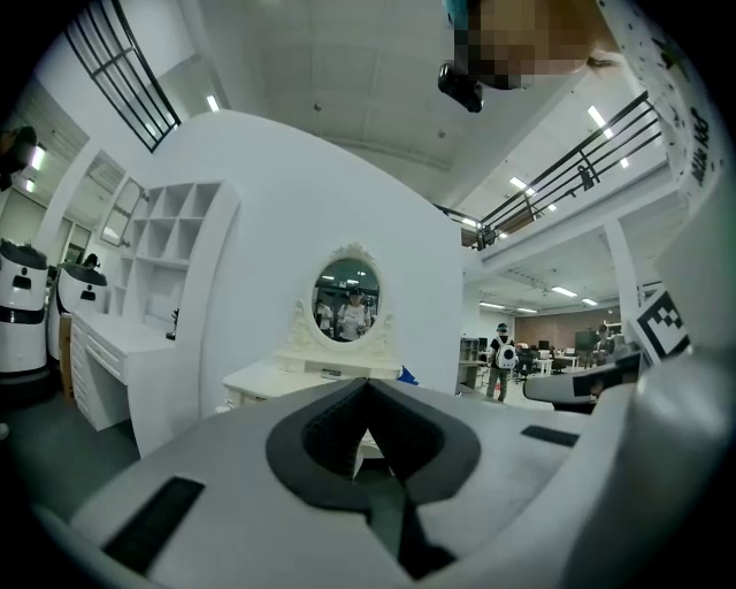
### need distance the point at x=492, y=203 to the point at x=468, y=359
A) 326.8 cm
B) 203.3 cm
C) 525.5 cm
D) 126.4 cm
C

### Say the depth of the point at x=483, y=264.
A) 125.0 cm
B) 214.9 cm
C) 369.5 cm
C

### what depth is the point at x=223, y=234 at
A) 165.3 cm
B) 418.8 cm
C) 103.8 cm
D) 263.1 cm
C

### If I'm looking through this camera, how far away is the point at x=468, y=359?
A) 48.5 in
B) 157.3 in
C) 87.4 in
B

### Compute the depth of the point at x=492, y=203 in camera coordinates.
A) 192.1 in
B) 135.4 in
A

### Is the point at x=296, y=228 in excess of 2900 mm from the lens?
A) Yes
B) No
B

